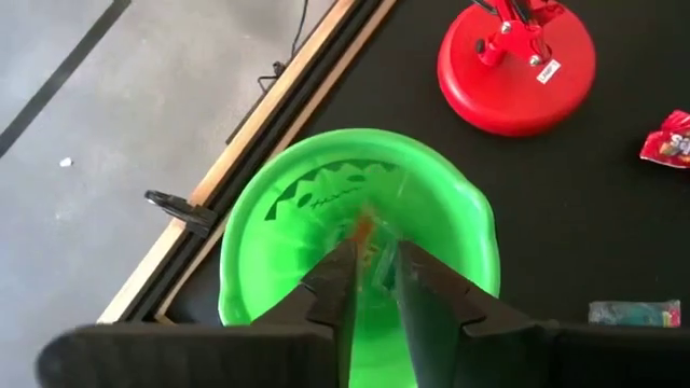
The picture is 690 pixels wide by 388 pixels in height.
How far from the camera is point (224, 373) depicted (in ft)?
0.116

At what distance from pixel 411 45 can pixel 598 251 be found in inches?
10.90

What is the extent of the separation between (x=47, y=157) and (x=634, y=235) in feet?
5.928

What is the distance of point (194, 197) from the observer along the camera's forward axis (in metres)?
0.356

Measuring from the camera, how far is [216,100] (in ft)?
4.414

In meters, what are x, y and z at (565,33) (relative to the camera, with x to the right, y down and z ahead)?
(0.211, -0.158, 0.334)

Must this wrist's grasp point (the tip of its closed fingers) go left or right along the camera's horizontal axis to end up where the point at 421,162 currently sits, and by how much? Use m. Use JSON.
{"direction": "right", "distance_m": 0.036}

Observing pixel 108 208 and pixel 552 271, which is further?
pixel 108 208

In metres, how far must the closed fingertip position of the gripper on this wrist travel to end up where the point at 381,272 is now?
0.197

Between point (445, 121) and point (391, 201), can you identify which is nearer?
point (391, 201)

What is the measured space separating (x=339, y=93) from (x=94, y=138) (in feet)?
4.624

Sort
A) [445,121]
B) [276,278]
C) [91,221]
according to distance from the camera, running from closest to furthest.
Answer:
[276,278]
[445,121]
[91,221]

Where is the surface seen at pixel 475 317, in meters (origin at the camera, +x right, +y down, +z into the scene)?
(0.023, 0.021, 0.061)

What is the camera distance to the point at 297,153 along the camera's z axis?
0.226 metres

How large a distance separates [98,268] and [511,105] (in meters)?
1.462

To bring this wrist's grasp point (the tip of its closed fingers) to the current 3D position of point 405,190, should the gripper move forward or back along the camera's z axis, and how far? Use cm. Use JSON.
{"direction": "forward", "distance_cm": 15.2}

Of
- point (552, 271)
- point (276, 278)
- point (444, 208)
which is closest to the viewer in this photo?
point (444, 208)

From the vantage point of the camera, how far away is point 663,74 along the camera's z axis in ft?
1.134

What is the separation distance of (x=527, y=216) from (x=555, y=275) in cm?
5.9

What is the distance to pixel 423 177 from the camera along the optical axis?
230 mm

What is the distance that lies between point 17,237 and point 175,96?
31.60 inches

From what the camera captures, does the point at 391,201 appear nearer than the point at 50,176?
Yes

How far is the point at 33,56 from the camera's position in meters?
1.473

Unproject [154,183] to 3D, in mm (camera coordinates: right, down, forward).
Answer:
(-724, -49, 1305)

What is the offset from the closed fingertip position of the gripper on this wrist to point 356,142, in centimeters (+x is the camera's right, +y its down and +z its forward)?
(-0.4, -5.4, 11.5)

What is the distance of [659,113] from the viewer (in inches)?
13.36

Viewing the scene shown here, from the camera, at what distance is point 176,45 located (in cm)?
141.3
